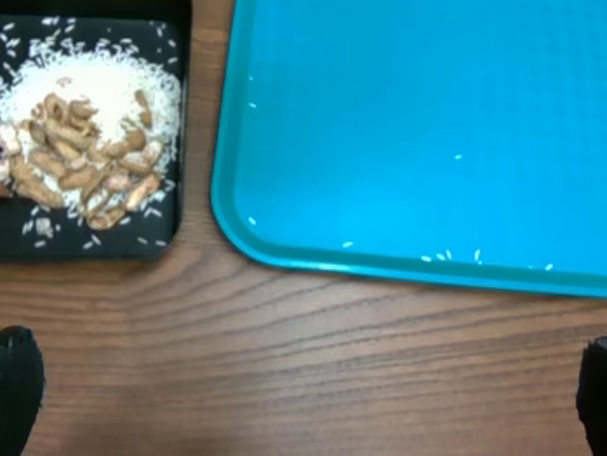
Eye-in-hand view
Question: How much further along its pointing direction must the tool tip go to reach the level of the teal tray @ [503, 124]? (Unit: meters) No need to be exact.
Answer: roughly 0.30 m

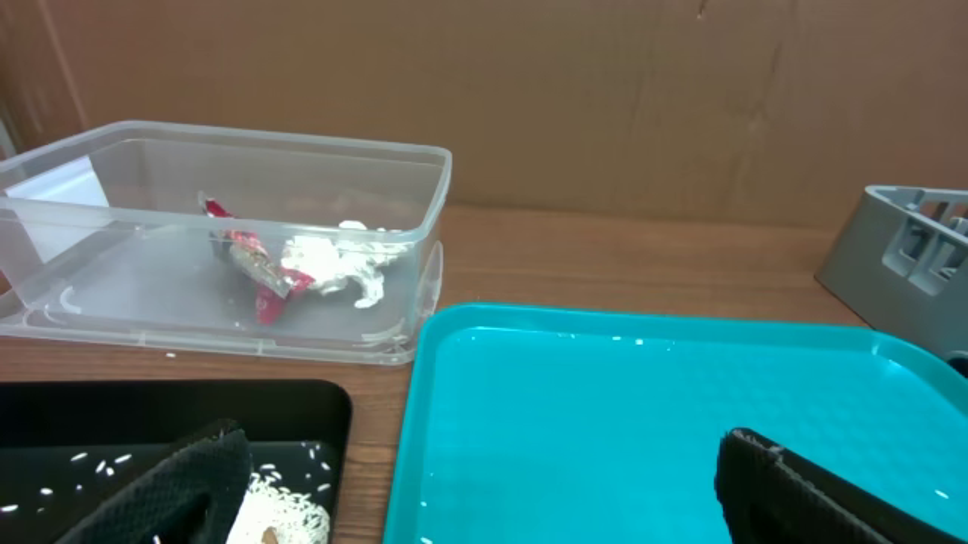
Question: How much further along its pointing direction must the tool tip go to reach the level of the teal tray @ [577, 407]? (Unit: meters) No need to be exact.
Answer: roughly 0.19 m

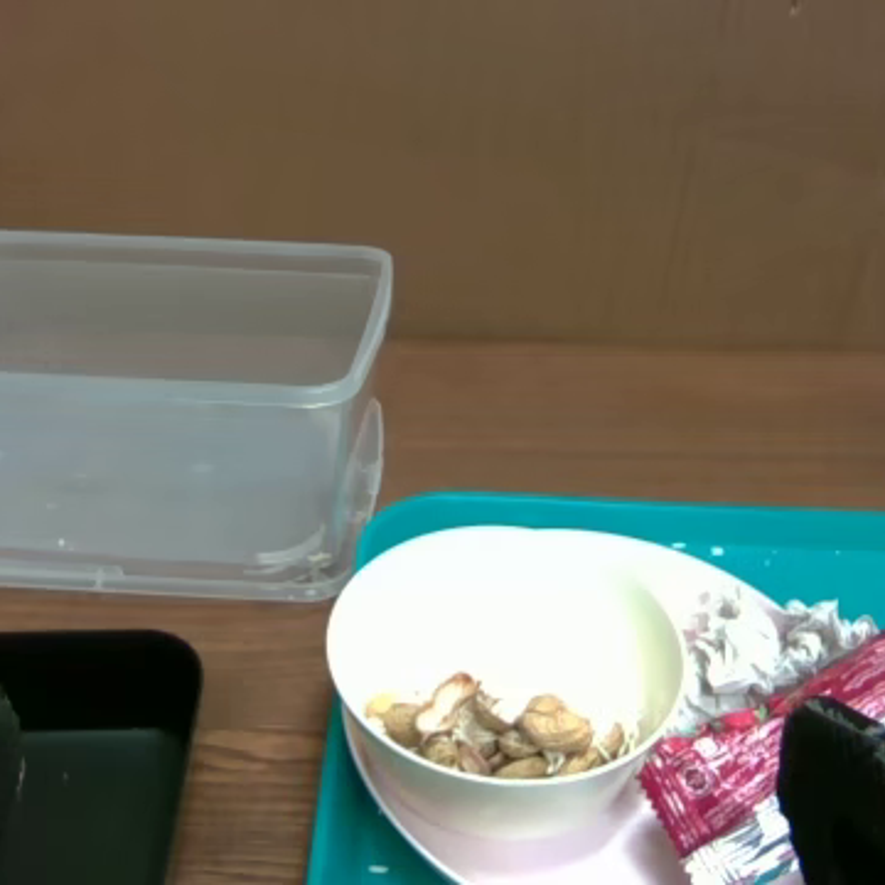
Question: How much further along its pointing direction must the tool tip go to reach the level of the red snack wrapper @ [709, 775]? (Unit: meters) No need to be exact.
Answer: roughly 0.09 m

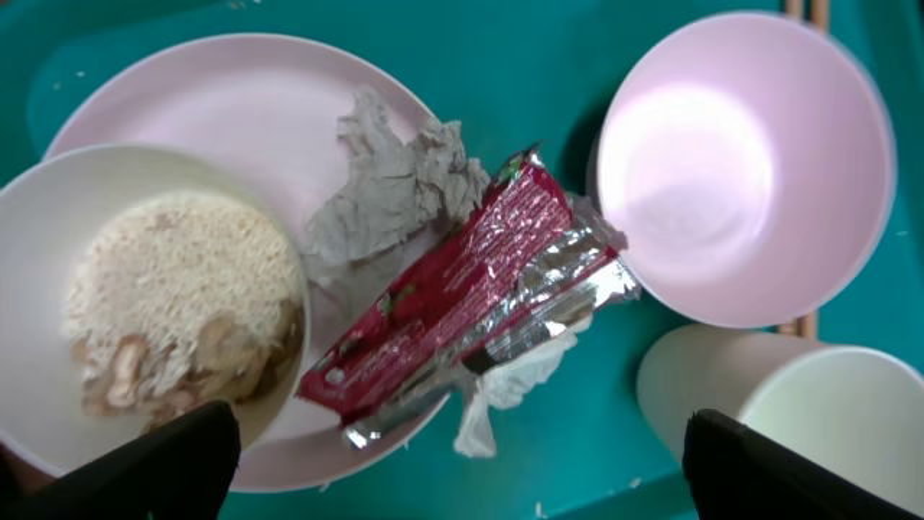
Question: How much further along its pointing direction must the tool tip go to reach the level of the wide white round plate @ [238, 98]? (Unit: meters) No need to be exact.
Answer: roughly 0.13 m

